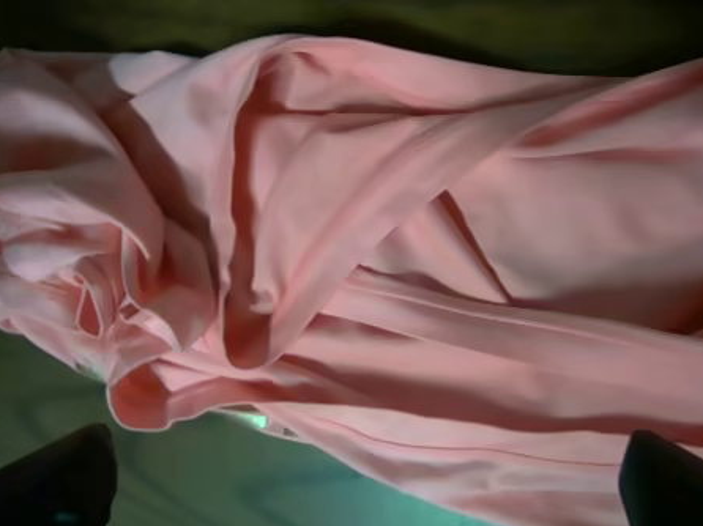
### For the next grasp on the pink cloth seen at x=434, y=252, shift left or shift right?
right

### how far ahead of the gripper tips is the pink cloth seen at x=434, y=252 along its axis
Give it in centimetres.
11.7

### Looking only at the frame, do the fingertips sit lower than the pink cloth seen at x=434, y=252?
yes

